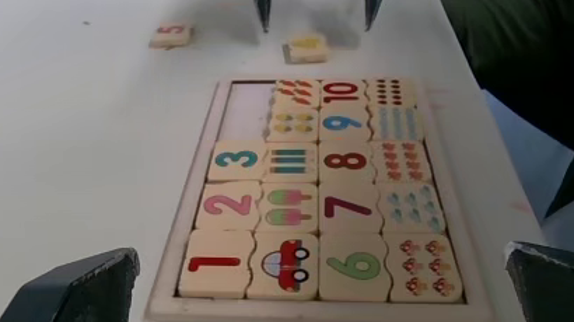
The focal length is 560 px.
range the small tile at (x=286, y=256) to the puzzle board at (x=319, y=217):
2.9 cm
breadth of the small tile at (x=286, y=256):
2.7 cm
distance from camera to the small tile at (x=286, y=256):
23.5 cm
